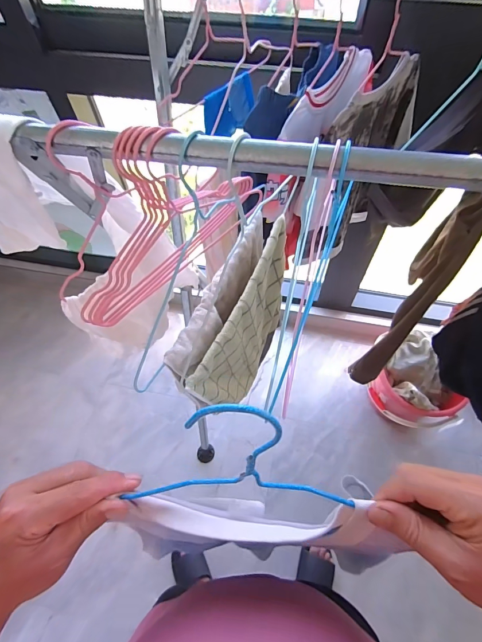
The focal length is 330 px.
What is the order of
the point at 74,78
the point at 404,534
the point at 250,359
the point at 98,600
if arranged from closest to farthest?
1. the point at 404,534
2. the point at 250,359
3. the point at 74,78
4. the point at 98,600

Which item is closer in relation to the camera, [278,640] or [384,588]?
[278,640]

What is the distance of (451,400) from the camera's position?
115.4 centimetres

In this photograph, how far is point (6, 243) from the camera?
1.500ft

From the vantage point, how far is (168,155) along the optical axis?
1.063 ft

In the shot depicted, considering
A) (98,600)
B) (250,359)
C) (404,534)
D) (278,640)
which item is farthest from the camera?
(98,600)

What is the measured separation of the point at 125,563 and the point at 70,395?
789mm

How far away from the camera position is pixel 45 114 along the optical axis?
3.894ft

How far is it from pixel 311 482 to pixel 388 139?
117.3 cm

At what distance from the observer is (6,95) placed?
3.924 feet

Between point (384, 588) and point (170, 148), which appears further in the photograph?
point (384, 588)

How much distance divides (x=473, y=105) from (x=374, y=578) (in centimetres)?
135.0

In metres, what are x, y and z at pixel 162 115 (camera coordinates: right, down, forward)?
(-0.150, -0.393, 0.666)

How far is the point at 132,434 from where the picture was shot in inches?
57.65

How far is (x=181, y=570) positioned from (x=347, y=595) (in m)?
0.580

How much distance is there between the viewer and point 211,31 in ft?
1.984

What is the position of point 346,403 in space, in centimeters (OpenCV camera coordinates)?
(47.6, 37.4, 145.5)

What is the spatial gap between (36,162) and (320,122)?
1.680 feet

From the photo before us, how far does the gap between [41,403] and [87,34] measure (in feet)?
4.712

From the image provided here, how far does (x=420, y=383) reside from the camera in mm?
1214

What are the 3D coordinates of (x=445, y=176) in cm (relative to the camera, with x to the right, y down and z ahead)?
(17.7, -12.4, 28.9)

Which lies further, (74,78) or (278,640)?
(74,78)

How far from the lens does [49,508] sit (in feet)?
0.828
